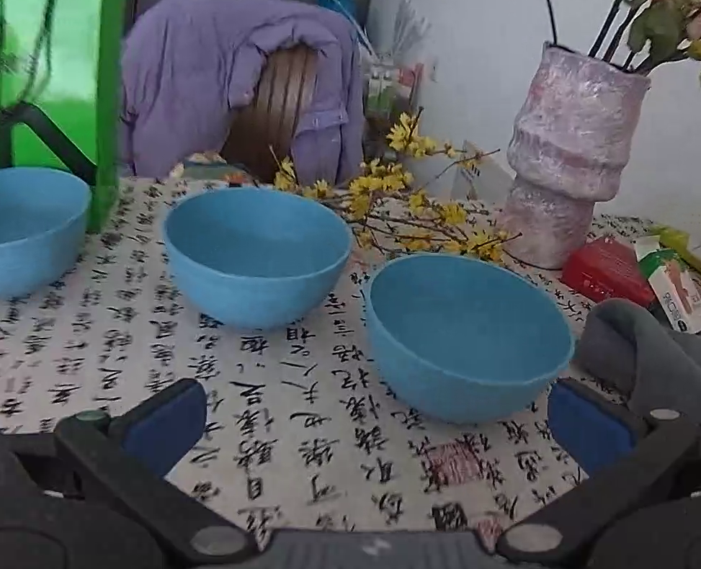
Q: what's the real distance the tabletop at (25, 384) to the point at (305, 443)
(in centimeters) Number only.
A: 19.4
